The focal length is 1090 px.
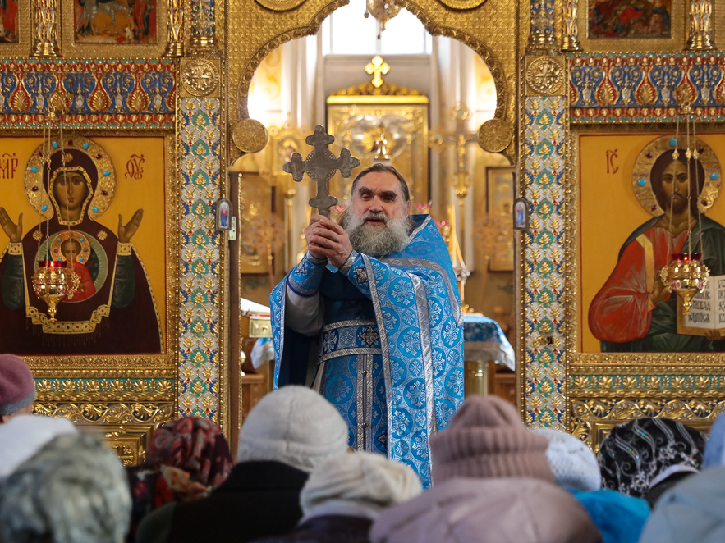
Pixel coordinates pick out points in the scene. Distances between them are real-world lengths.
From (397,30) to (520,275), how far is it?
8262 mm

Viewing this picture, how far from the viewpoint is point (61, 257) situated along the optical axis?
7.79 meters

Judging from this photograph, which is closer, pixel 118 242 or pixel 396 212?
pixel 396 212

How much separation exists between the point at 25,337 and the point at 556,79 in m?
4.29

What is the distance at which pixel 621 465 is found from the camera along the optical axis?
347cm

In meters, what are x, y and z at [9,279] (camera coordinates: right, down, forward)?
(-2.58, 0.06, 7.96)

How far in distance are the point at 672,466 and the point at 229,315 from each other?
5.05 meters

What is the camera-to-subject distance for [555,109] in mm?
7791

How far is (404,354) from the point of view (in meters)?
5.57

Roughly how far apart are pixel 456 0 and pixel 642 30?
137cm

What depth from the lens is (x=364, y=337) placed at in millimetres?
5669

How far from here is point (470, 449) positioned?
2505mm

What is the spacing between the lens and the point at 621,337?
7811mm

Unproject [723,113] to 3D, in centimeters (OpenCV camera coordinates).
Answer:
(259, -113, 776)

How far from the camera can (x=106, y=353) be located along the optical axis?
26.0ft

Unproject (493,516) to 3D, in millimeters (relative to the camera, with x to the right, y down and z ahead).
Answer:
(264, 495, 2192)

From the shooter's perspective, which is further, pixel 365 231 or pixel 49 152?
pixel 49 152

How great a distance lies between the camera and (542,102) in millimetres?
7800

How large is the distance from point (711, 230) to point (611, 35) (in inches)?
62.7

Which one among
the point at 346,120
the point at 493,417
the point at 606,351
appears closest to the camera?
the point at 493,417

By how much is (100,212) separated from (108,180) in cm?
25

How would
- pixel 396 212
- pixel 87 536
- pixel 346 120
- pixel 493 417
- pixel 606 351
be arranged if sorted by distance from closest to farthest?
pixel 87 536
pixel 493 417
pixel 396 212
pixel 606 351
pixel 346 120

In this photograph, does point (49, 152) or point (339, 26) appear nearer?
point (49, 152)
